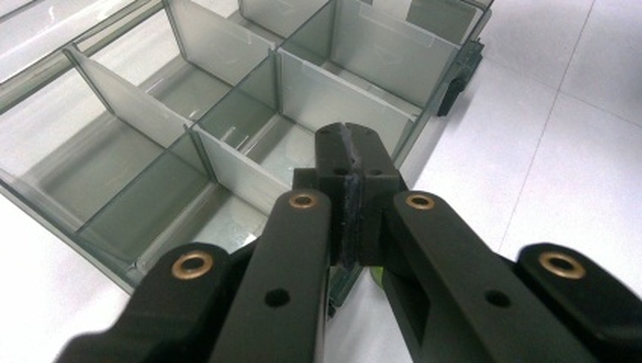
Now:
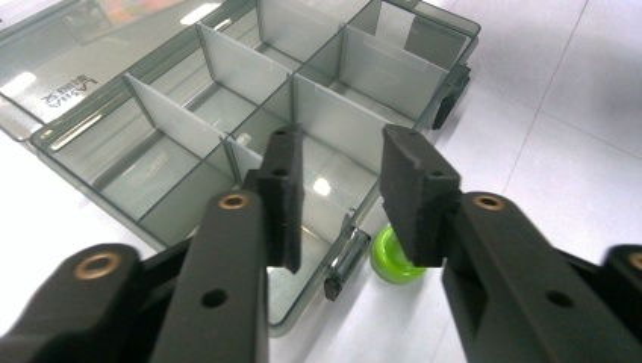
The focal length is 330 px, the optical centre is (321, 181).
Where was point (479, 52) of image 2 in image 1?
[490, 28]
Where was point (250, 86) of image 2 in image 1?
[228, 67]
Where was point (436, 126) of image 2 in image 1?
[442, 112]
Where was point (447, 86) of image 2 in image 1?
[458, 65]
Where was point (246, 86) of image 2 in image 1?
[223, 67]
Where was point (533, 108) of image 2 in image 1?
[553, 88]
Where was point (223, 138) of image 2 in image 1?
[188, 126]
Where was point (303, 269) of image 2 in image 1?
hidden
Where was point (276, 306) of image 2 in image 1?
hidden
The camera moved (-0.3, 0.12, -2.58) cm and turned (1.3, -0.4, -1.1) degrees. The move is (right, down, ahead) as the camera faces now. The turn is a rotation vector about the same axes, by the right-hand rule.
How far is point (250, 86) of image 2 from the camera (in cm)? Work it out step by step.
In image 1: (228, 67)
Lens distortion: small
With the camera's turn undone = (228, 67) rotated by (-1.3, 0.4, 1.1) degrees = (233, 74)
Parallax in x = 233 - 250 = -17 px
Pixels from centre = 233 - 321 = -88 px
Depth = (focal length * move right - pixels from centre * move ahead) / parallax = (330 * (-0.3) - (-88) * (-2.58)) / (-17) = (-99 - 227.04) / (-17) = -326.04 / (-17) = 19.2 cm
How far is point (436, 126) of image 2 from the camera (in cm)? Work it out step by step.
In image 1: (442, 112)
Lens distortion: small
With the camera's turn undone = (442, 112) rotated by (-1.3, 0.4, 1.1) degrees = (445, 122)
Parallax in x = 445 - 436 = 9 px, too small to triangulate
Depth by eye ~ 19.5 cm
